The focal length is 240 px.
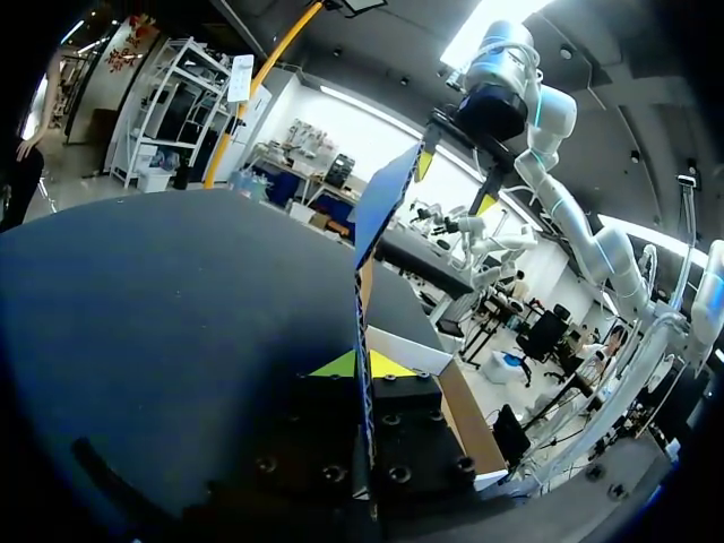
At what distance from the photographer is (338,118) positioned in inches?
168.75

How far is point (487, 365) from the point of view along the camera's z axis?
7.116ft

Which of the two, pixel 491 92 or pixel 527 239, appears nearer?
pixel 491 92

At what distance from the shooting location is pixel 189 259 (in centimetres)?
25.8

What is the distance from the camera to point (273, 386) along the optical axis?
176 mm

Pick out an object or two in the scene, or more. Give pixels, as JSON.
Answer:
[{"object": "lid", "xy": [379, 216]}]

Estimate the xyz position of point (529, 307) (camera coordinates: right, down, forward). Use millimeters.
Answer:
(4034, 1012, 4733)

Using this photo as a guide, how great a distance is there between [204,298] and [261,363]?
0.335ft

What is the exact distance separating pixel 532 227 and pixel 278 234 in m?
1.536

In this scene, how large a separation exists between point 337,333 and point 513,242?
56.55 inches

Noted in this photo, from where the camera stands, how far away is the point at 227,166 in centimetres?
357.5

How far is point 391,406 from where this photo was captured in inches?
2.86

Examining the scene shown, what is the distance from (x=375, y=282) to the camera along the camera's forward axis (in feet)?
1.851

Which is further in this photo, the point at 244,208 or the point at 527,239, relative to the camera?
the point at 527,239

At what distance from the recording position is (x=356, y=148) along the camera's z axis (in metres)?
4.474

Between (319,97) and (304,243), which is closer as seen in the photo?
(304,243)

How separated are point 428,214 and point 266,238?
6.238ft

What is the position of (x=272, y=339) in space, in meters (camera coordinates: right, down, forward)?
(-0.095, 0.077, 0.227)
